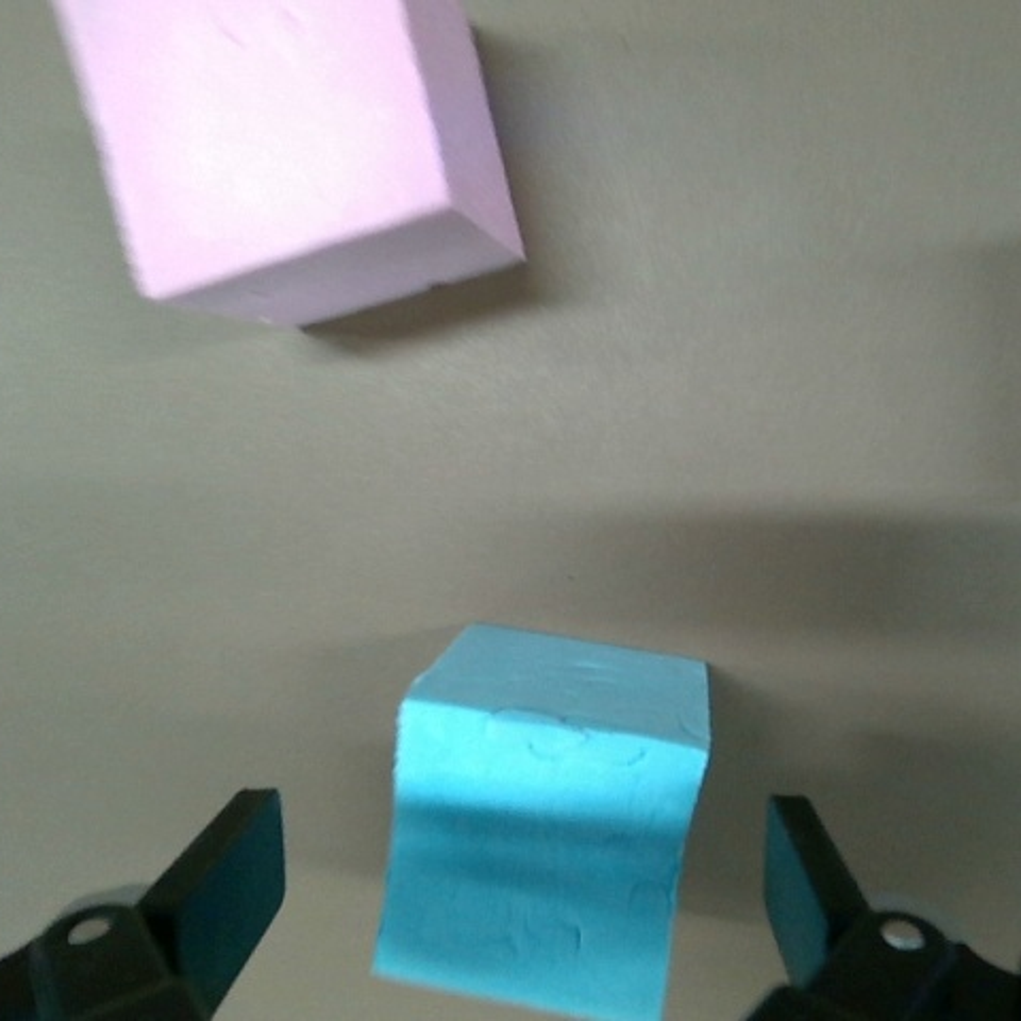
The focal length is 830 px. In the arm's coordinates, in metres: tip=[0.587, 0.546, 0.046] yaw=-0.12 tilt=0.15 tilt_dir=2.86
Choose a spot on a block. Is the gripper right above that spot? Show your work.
Block: at (549, 754)
Where the gripper would land: (532, 812)
Error right in the picture ≈ 0.005 m
Error up in the picture ≈ 0.013 m
Picture right, in the arm's axes = (cos(yaw), sin(yaw)) = (cos(-0.12), sin(-0.12)) = (0.993, -0.120)
Picture up, in the arm's axes = (-sin(yaw), cos(yaw)) = (0.120, 0.993)
Move = error right × picture right + error up × picture up = 0.005 × (0.993, -0.120) + 0.013 × (0.120, 0.993) = (0.007, 0.012) m
Goal = tip + move = (0.587, 0.546) + (0.007, 0.012) = (0.594, 0.558) m
Distance to move = √(0.007² + 0.012²) = 0.014 m
Lined up (within 0.02 m)? 0.014 < 0.02, so yes
